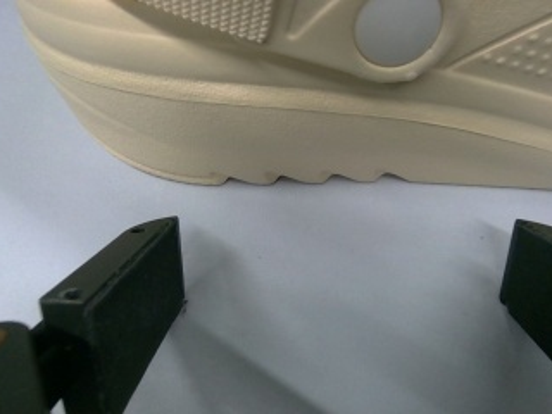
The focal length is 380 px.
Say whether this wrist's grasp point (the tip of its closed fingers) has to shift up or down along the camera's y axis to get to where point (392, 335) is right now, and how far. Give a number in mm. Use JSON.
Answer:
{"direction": "down", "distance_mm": 26}

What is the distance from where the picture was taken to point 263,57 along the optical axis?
7.8cm

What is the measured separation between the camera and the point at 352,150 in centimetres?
9.8

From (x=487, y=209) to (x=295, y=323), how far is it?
66mm

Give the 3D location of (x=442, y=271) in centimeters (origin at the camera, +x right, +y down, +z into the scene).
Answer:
(4.6, 1.8, 10.0)

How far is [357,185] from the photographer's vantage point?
114 millimetres

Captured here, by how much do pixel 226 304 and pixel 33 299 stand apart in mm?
44

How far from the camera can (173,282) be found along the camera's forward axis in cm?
8.3

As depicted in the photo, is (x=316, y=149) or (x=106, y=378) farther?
(x=316, y=149)

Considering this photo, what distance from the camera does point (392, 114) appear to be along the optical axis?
0.09 meters

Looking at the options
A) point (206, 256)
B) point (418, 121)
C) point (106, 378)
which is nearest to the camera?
point (106, 378)

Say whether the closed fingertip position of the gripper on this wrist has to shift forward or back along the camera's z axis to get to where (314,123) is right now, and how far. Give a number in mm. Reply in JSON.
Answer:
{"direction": "back", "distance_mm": 23}

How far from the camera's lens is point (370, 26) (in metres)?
0.07

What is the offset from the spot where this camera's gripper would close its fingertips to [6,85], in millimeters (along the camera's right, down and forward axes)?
(-116, -51, 33)

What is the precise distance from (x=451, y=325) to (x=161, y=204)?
0.08 metres

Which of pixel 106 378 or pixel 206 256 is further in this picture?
pixel 206 256

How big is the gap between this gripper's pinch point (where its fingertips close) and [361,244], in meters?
0.01

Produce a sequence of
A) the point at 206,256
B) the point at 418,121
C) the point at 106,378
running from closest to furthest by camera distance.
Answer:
1. the point at 106,378
2. the point at 418,121
3. the point at 206,256

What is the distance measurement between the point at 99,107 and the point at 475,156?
0.324 feet

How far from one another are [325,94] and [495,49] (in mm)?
36

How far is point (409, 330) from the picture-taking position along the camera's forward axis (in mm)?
93

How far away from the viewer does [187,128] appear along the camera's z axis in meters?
0.09

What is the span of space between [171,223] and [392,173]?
0.06 m

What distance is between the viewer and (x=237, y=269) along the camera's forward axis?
0.10 m

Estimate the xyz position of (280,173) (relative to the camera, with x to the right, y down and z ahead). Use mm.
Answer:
(1, -10, 108)

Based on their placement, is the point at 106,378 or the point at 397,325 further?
the point at 397,325

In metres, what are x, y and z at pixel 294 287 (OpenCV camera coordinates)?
(0.005, 0.022, 0.101)
